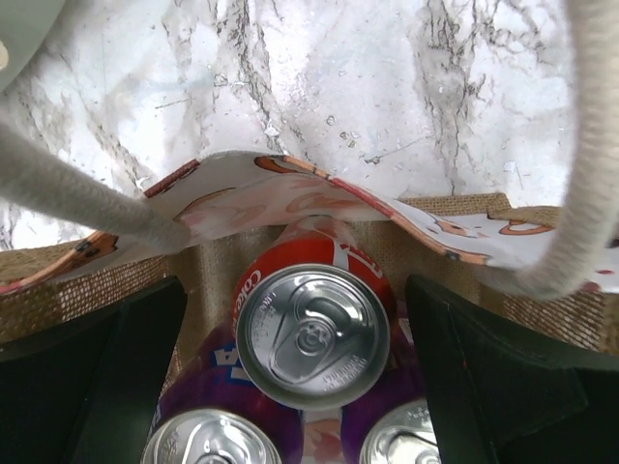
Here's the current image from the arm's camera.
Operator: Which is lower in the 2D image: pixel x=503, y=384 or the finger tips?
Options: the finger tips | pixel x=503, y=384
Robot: pixel x=503, y=384
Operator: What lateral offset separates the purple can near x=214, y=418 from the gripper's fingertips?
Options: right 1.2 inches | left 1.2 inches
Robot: left 1.2 inches
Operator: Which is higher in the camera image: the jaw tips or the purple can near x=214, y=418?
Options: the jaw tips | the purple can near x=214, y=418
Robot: the jaw tips
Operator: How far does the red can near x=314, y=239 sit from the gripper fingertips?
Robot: 0.8 inches
